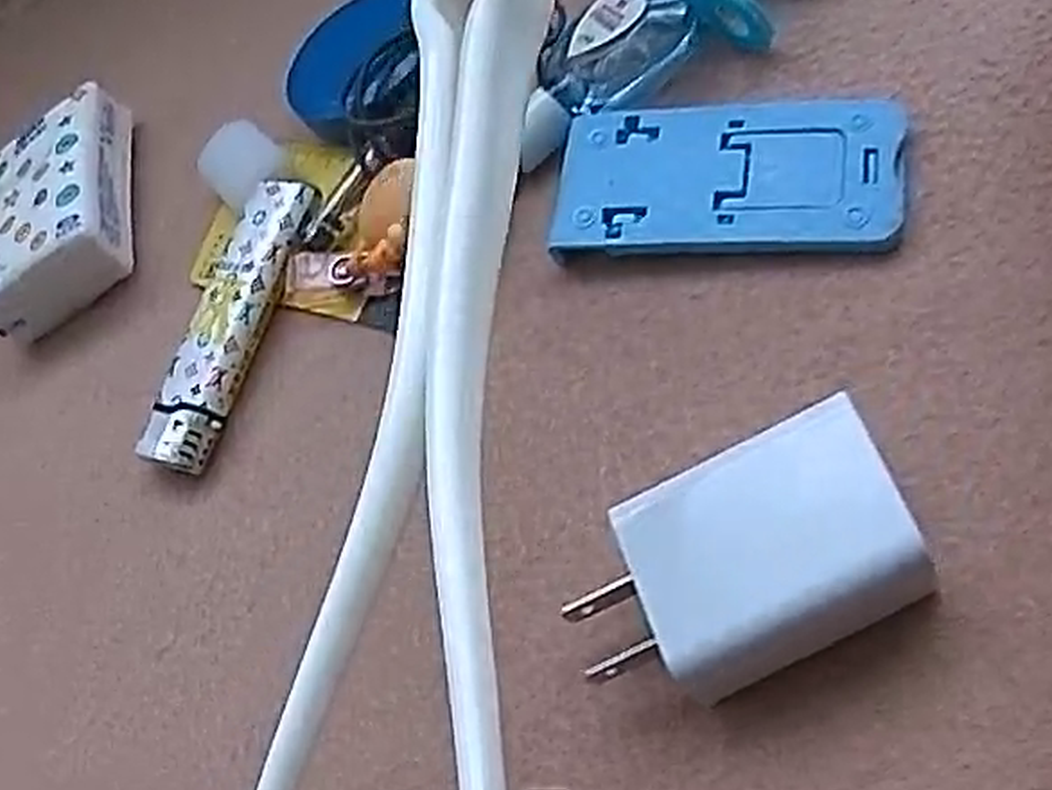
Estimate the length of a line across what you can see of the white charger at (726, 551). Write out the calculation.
Real size: about 3.6 cm
Opposite edges: (687, 472), (784, 664)
Size in the image = sqrt((784 - 687)^2 + (664 - 472)^2) = 215 px
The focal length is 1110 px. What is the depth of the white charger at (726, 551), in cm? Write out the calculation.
Depth = focal length * real size / size in the image = 1110 * 3.6 / 215 = 18.6 cm
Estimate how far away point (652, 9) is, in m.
0.23
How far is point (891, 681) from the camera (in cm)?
17.7
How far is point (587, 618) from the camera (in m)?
0.21
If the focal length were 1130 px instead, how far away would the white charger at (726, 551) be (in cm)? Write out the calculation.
Depth = focal length * real size / size in the image = 1130 * 3.6 / 215 = 18.9 cm
